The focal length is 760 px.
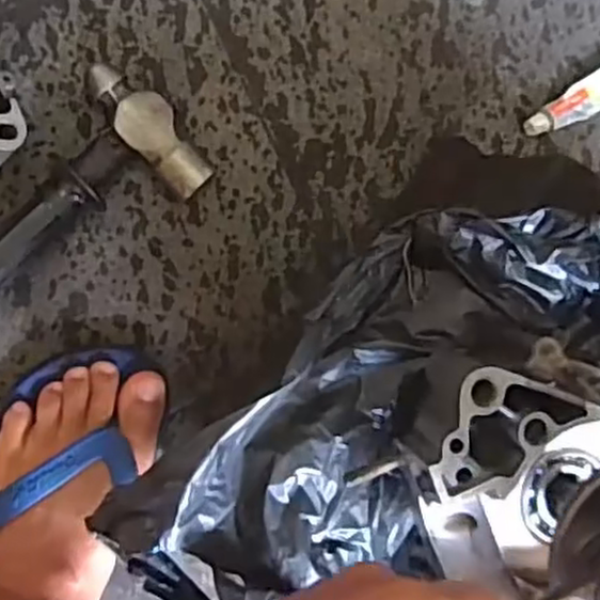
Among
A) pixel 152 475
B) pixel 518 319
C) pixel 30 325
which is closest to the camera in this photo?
pixel 152 475

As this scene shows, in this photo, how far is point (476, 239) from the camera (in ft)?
1.43

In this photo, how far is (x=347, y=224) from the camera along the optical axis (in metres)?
0.56

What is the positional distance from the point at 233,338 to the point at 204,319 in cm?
2.5

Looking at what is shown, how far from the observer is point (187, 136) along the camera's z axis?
518mm

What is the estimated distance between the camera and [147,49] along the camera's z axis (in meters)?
0.51

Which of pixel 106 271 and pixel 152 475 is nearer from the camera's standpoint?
pixel 152 475

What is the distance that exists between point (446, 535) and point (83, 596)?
22.4 cm

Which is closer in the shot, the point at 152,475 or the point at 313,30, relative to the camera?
the point at 152,475

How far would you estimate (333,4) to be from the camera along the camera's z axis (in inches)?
20.87

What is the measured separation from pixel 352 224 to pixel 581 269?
0.578ft

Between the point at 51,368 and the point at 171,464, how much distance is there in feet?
0.50

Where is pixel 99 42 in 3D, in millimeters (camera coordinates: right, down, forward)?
(-137, -176, 497)

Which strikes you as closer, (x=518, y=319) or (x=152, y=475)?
(x=152, y=475)

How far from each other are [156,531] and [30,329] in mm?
192

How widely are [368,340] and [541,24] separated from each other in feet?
0.97

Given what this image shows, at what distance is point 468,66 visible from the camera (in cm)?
55.9

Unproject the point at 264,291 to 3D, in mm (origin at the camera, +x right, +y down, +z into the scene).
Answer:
(-27, -7, 550)

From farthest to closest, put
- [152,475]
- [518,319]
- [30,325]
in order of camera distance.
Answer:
[30,325] > [518,319] > [152,475]

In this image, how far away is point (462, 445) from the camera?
0.36 metres

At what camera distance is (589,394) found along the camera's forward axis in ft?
1.32

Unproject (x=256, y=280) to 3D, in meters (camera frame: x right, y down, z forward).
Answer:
(-0.032, -0.016, 0.547)

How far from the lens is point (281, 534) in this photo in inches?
16.44
